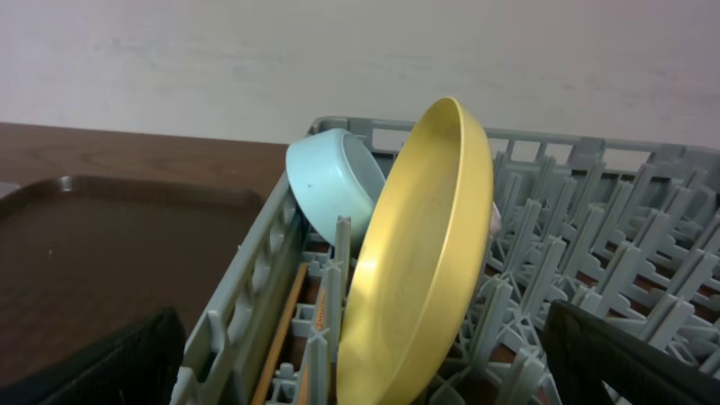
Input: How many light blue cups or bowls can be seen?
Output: There is one light blue cup or bowl.
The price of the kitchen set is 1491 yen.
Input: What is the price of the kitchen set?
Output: 1491 yen.
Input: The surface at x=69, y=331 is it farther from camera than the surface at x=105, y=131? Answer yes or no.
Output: no
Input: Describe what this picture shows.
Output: A grey dish rack holding some dishes sits beside a dark brown tray, with a pale wall behind and dark gripper fingers at the lower edges.
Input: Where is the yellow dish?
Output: The yellow dish is standing in the grey dish rack.
